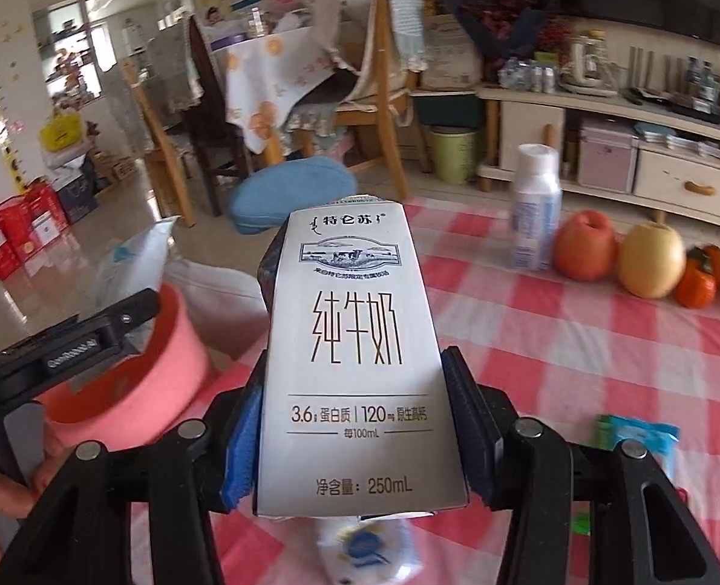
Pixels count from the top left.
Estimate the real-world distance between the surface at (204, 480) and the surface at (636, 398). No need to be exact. 318 mm
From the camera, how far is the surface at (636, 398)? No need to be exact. 238 mm
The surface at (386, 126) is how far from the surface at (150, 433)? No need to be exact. 1289 mm
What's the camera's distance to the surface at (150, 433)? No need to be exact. 289 mm
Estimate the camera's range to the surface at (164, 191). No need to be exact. 1870 mm
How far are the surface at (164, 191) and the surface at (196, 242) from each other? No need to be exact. 562 mm
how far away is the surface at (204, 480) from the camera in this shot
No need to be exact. 70 mm
